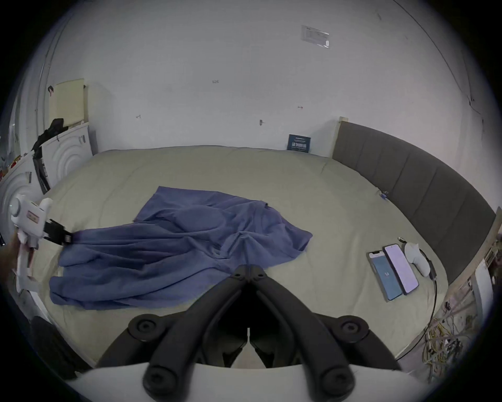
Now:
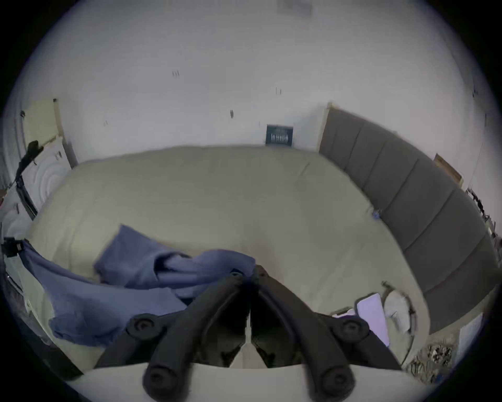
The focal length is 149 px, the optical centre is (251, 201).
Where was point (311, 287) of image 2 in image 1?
[348, 238]
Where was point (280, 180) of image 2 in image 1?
[304, 174]
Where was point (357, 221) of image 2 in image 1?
[370, 202]
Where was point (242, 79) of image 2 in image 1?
[271, 92]
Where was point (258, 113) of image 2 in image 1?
[282, 121]
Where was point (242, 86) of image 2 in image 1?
[271, 98]
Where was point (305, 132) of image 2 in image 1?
[320, 142]
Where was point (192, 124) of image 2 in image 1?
[224, 125]
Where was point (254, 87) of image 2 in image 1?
[281, 100]
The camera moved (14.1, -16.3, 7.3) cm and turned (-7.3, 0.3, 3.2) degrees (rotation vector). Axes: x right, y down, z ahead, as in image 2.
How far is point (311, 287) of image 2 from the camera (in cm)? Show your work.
In image 1: (348, 238)
Lens distortion: too large to triangulate
Depth by eye ≈ 30.1 cm
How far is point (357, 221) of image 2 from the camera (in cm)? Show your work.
In image 1: (370, 202)
Lens distortion: too large to triangulate
Depth by eye ≈ 44.5 cm
